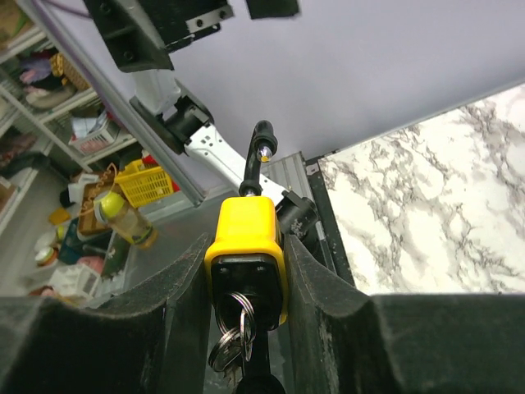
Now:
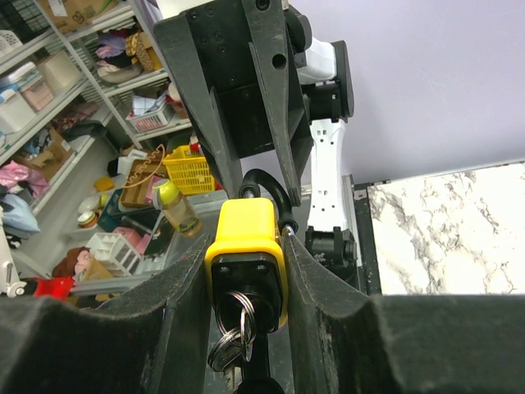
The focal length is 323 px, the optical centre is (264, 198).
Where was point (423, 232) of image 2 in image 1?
[378, 192]
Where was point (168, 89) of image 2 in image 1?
[107, 106]
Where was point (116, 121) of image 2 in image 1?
[58, 149]
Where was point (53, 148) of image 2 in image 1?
out of view
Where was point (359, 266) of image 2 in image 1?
[322, 239]
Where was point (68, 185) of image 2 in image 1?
[18, 224]
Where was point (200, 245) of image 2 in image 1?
on the gripper
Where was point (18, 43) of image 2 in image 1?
out of view
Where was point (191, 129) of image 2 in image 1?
[139, 143]
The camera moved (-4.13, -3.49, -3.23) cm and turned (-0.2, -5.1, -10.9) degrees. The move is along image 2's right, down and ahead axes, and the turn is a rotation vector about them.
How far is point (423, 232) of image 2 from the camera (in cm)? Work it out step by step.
Match in image 1: (378, 192)
Lens distortion: small
With the camera's turn undone = (378, 192) rotated by (0.2, 5.1, 10.9) degrees = (410, 216)
Parallax in y = 216 - 232 = -16 px
Pixels from centre = 216 - 198 = 18 px
Depth = (focal length * move down - pixels from centre * move ahead) / parallax = (323 * (-3.49) - 18 * (-3.23)) / (-16) = (-1127.27 - (-58.14)) / (-16) = -1069.13 / (-16) = 66.8 cm
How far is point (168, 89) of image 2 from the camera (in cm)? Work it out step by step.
Match in image 1: (107, 106)
Lens distortion: small
With the camera's turn undone = (107, 106) rotated by (0.2, 5.1, 10.9) degrees = (160, 84)
Parallax in x = 160 - 168 = -8 px, too small to triangulate
Depth ~ 222.8 cm
